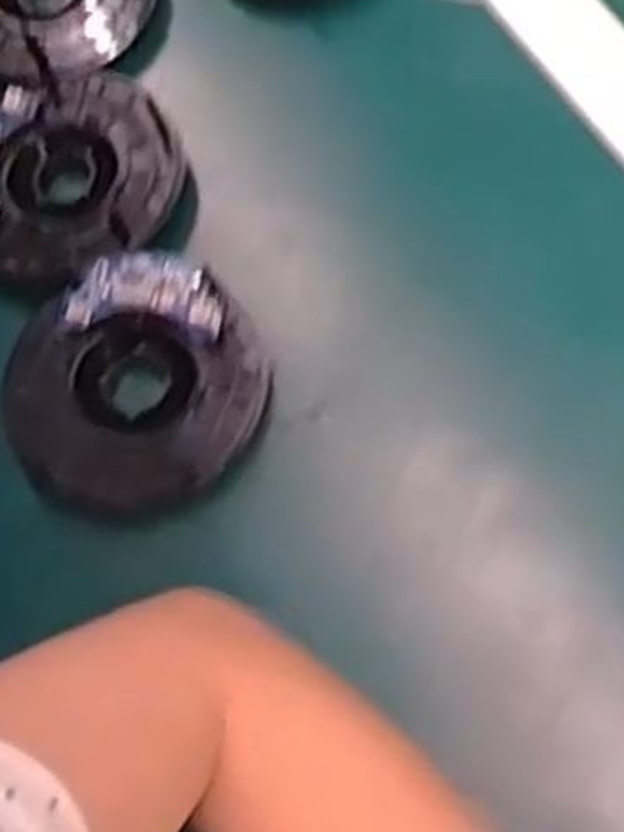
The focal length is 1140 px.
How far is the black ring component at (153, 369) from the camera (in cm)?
45.9
